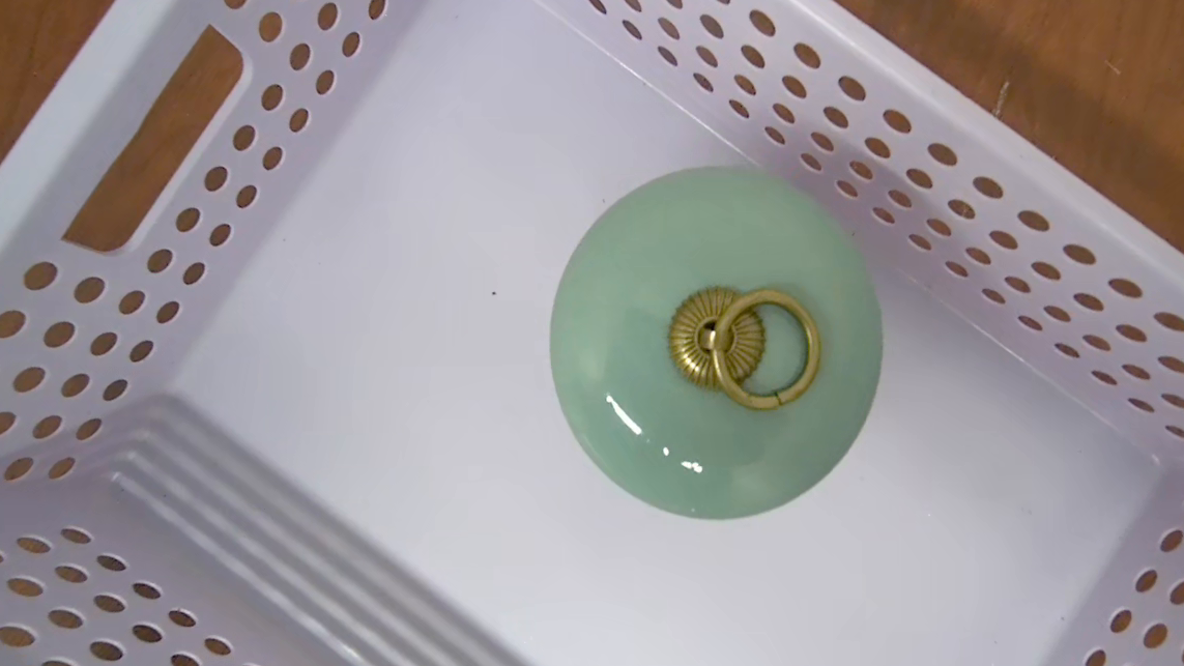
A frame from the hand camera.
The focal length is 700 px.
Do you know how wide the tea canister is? Just about 3.0 inches.
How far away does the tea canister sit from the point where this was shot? It's roughly 6.3 inches from the lens.
